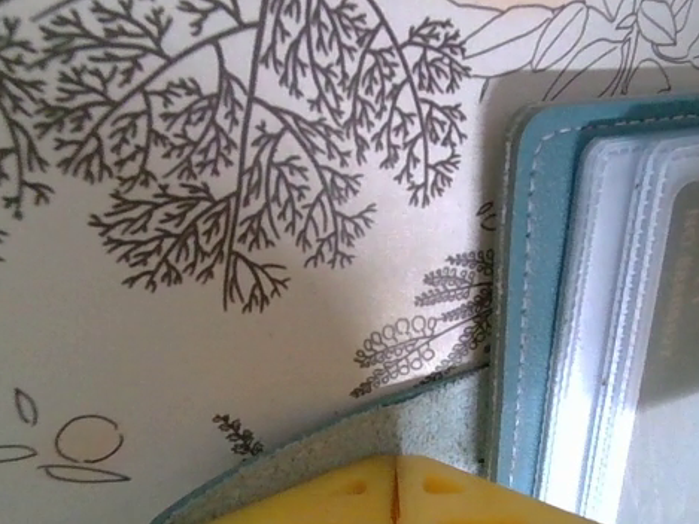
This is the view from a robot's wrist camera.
Q1. Let me check the distance from the surface at [419, 414] to the surface at [91, 413]. Answer in cm. Number only.
A1. 4.7

Q2. What is the Euclidean distance between the surface at [586, 503] and the surface at [401, 161] in cm? Number only.
A2. 6.8

Q3. Which sits in front relative to the camera, the surface at [586, 410] or the surface at [128, 274]?
A3. surface at [128, 274]

Q4. Camera-to-surface at [300, 398] range in cm? Number only.
A4. 8.2

Q5. Roughly how far is the surface at [300, 398] from the surface at [586, 410] in the actual scene in cm? Number only.
A5. 4.5

Q6. What's the distance to the surface at [419, 414] from the camera position in cm? Number only.
A6. 9.1

